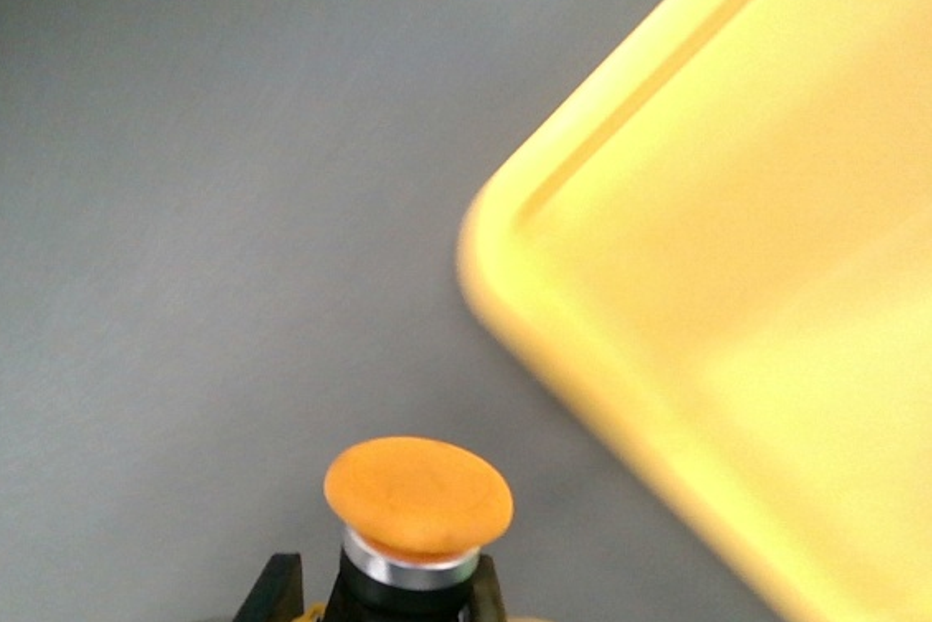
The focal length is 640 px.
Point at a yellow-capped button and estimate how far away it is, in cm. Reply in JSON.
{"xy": [419, 500], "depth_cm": 12.7}
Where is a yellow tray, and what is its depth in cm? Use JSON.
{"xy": [734, 291], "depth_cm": 25.1}
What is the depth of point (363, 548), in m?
0.126
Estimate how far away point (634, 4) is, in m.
0.220
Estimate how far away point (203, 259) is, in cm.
26.1
